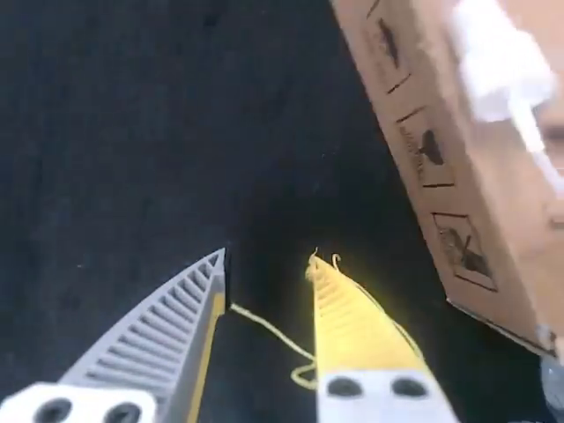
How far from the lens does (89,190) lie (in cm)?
14.4

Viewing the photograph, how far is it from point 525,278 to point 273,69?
10.3 centimetres

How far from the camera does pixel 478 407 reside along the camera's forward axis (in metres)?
0.15

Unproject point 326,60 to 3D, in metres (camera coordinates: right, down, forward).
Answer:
(0.020, -0.053, 0.147)

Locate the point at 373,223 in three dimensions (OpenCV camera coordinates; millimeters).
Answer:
(37, 6, 147)

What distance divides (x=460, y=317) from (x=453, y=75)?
0.09 meters

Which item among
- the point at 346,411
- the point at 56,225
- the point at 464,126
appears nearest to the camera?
the point at 346,411

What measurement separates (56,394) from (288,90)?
4.56 inches

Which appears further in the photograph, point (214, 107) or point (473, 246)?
point (214, 107)

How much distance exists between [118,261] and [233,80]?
77 mm

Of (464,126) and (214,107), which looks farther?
(214,107)

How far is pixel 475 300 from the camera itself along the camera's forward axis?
124mm

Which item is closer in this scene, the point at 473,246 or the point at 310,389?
the point at 473,246

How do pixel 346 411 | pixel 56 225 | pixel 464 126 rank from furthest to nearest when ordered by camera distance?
1. pixel 56 225
2. pixel 464 126
3. pixel 346 411

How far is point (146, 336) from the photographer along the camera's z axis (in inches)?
3.54

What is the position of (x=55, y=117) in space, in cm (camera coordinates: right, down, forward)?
(-7.7, -3.1, 14.4)

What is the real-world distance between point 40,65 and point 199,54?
0.186ft

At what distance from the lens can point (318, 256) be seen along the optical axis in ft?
0.48

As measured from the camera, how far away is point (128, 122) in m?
0.14

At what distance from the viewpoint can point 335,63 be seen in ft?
0.48

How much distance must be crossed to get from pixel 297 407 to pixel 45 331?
9.4 cm

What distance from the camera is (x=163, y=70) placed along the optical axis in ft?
0.48

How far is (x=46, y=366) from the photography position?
0.470 feet
